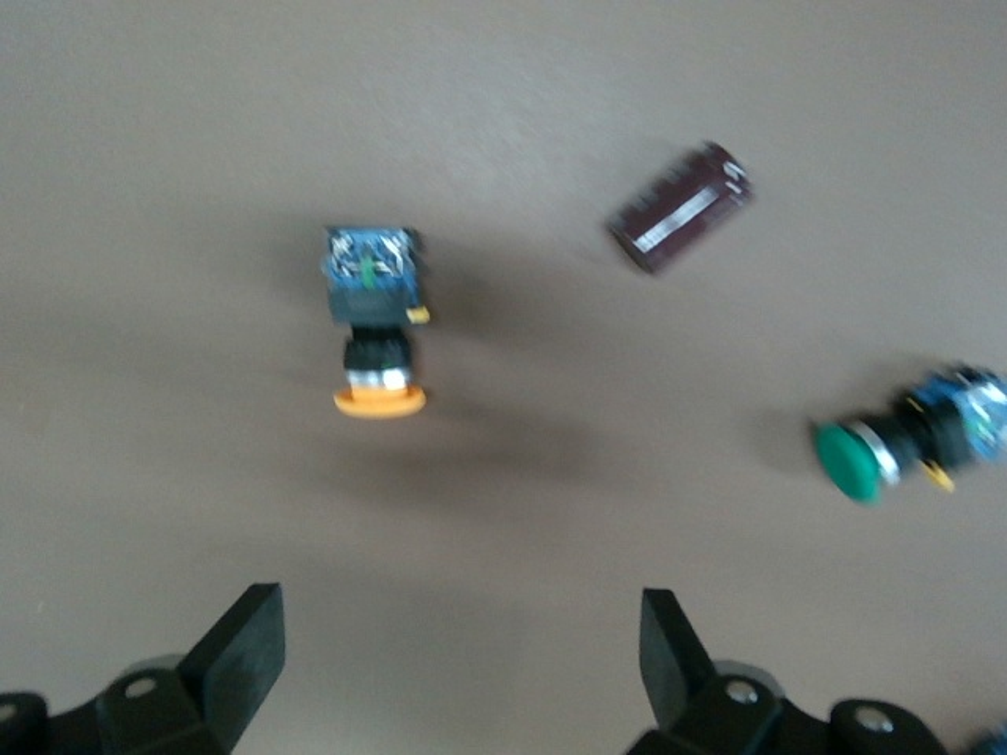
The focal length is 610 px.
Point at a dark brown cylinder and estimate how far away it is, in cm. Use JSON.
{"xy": [680, 209], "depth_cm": 24.1}
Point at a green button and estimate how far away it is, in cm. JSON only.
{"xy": [897, 445], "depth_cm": 26.7}
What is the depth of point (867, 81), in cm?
24.8
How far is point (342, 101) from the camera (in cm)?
25.1
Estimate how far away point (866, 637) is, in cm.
32.4
